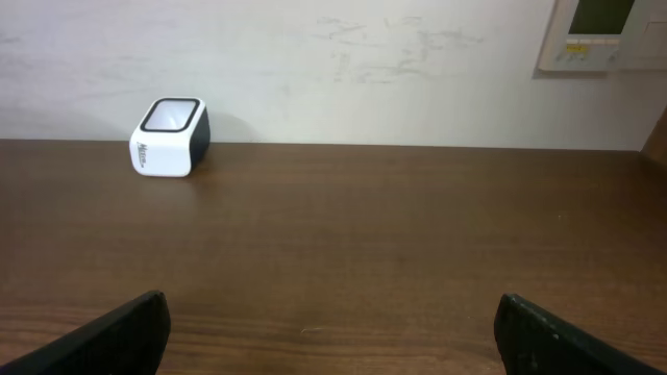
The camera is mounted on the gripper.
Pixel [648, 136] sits 61.4 cm from the camera.
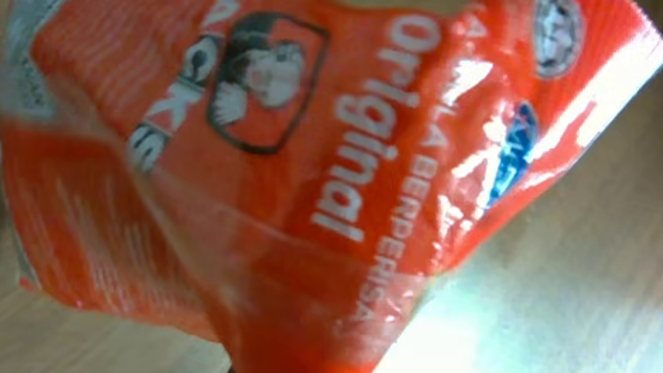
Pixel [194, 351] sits 19.2 cm from the camera.
